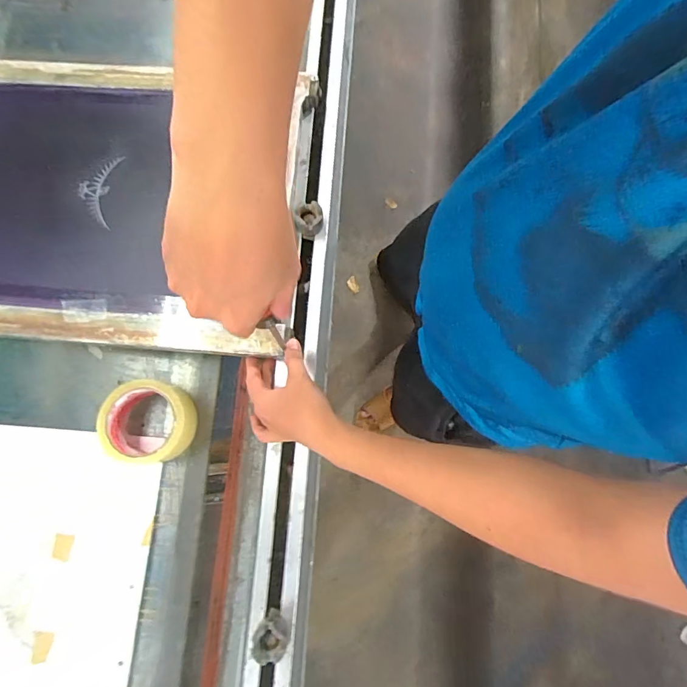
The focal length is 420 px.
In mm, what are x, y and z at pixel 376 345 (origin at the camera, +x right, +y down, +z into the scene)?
(102, 5, 1320)

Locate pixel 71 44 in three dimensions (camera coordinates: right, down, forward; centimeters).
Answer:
(-42.8, -47.1, 66.3)

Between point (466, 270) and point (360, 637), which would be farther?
point (360, 637)

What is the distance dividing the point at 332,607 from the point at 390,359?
0.725 meters

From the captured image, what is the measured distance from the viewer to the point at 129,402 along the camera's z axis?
0.522 meters

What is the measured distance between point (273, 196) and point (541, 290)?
16.2 cm

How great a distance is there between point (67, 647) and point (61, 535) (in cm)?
11.9

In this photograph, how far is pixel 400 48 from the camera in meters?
1.590

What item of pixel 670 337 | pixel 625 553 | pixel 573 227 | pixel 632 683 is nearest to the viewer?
pixel 670 337

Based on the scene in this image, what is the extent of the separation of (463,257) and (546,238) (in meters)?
0.081

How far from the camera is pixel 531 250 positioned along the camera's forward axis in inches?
9.76

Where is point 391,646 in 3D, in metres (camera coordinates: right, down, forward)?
(0.134, 0.843, 1.174)

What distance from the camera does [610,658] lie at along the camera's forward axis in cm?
116.2

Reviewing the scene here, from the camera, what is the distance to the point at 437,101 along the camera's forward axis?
1327 mm

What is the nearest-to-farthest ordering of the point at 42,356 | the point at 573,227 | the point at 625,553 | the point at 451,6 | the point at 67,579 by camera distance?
the point at 573,227
the point at 625,553
the point at 67,579
the point at 42,356
the point at 451,6

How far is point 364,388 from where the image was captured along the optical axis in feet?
4.283

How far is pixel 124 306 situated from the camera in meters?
0.518

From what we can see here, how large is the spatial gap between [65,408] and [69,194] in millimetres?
277

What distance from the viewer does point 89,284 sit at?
0.523 m

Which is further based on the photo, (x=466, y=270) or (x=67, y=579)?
(x=67, y=579)

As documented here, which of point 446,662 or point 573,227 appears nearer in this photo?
point 573,227

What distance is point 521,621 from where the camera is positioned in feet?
4.024

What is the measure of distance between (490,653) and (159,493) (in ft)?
3.820
